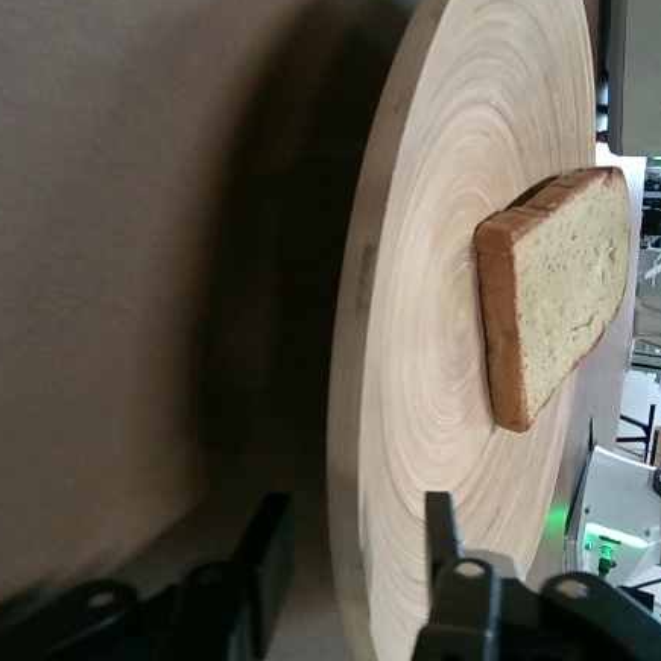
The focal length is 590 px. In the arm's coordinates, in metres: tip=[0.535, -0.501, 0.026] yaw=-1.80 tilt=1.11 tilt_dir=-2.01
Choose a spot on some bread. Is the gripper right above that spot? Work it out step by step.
Bread: pixel (552, 254)
Where the gripper would land: (359, 525)
Gap right in the picture ≈ 0.174 m
Gap up in the picture ≈ 0.046 m
Picture right, in the arm's axes = (cos(yaw), sin(yaw)) = (cos(-1.80), sin(-1.80)) = (-0.227, -0.974)
Picture up, in the arm's axes = (-sin(yaw), cos(yaw)) = (0.974, -0.227)
Move = gap right × picture right + gap up × picture up = 0.174 × (-0.227, -0.974) + 0.046 × (0.974, -0.227) = (0.005, -0.180) m
Target = tip + move = (0.535, -0.501) + (0.005, -0.180) = (0.540, -0.681) m
Length of the move = √(0.005² + (-0.180)²) = 0.180 m
Lined up (within 0.02 m)? 0.180 ≥ 0.02, so no
